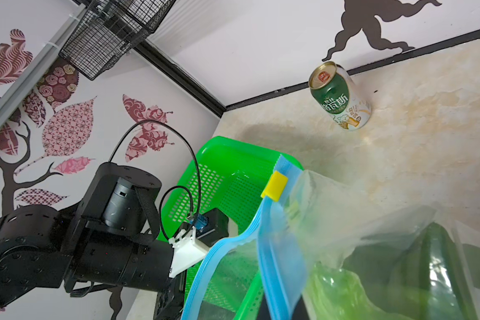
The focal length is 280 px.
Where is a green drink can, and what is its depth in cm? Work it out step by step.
Location: (341, 98)
Endpoints: (315, 68), (365, 124)
Size in pixels = √((365 − 315)² + (124 − 68)²) = 75 px
Physical size ≈ 12.4 cm
Distance = focal length × physical size / size in pixels = 280 × 12.4 / 75 = 46.3 cm
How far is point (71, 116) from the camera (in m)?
0.71
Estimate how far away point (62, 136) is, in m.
0.69
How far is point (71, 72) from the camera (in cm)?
71.3
